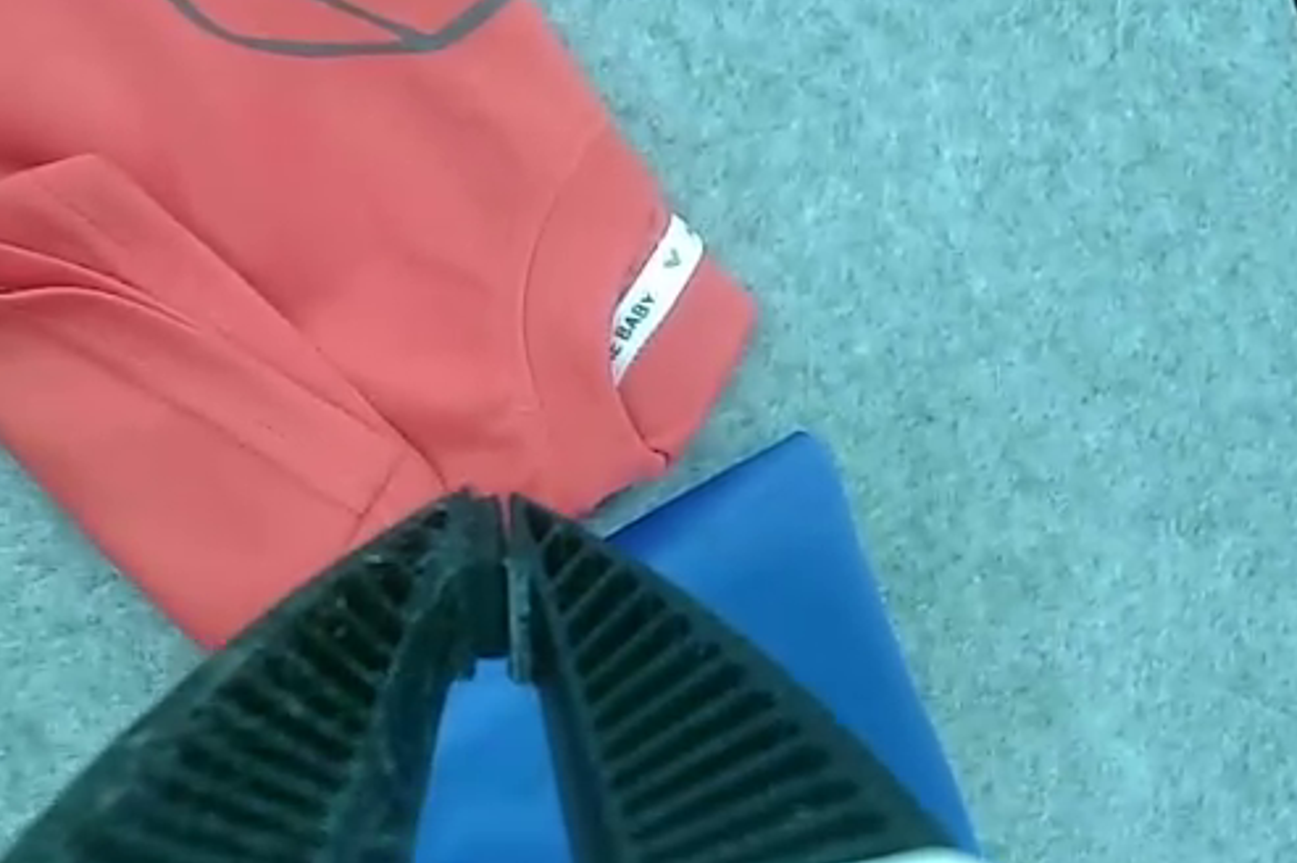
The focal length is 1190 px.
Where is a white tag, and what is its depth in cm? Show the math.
Pixel: (674, 261)
Endpoints: (610, 363), (690, 233)
Apparent size = √((690 − 610)² + (363 − 233)²) = 153 px
Real size ≈ 3.5 cm
Depth = focal length × real size / apparent size = 1190 × 3.5 / 153 = 27.2 cm
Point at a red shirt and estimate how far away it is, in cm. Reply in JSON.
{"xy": [159, 109], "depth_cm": 25.2}
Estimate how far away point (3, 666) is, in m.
0.259
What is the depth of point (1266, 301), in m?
0.369
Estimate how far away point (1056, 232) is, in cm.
33.8
